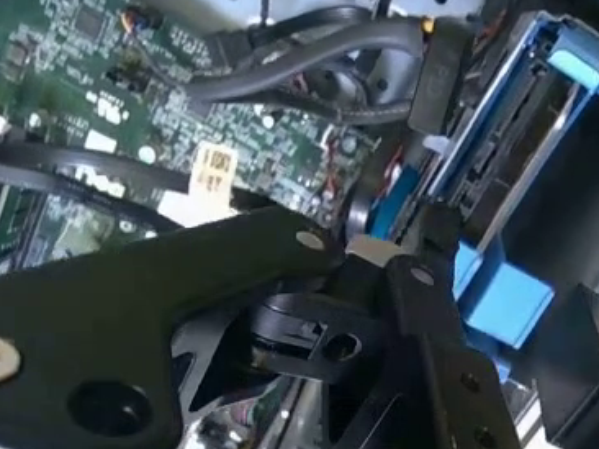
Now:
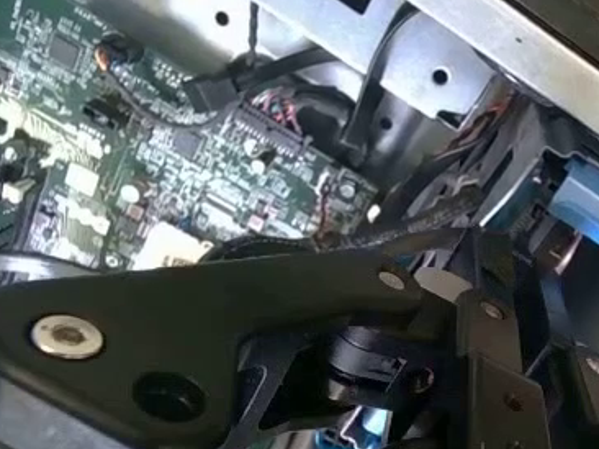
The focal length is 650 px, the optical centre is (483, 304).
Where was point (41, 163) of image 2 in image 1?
[62, 130]
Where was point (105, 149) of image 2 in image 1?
[123, 115]
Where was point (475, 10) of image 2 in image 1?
out of view
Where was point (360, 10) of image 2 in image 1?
out of view
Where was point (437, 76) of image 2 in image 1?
out of view
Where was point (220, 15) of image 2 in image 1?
out of view
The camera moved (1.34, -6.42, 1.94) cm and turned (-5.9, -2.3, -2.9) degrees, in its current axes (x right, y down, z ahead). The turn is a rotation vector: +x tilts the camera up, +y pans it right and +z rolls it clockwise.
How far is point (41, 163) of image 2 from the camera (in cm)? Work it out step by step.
Same point in image 1: (62, 130)
Lens distortion: small
With the camera's turn undone = (62, 130) rotated by (5.9, 2.3, 2.9) degrees = (95, 40)
Parallax in y = 40 − 163 = -123 px
Pixels from centre = 40 − 304 = -264 px
Depth = (focal length × move down − pixels from centre × move ahead) / parallax = (650 × (-6.42) − (-264) × 1.94) / (-123) = (-4173 − (-512.16)) / (-123) = -3660.84 / (-123) = 29.8 cm
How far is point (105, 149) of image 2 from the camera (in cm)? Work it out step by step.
Same point in image 1: (123, 115)
Lens distortion: small
With the camera's turn undone = (123, 115) rotated by (5.9, 2.3, 2.9) degrees = (156, 27)
Parallax in y = 27 − 149 = -122 px
Pixels from centre = 27 − 304 = -277 px
Depth = (focal length × move down − pixels from centre × move ahead) / parallax = (650 × (-6.42) − (-277) × 1.94) / (-122) = (-4173 − (-537.38)) / (-122) = -3635.62 / (-122) = 29.8 cm
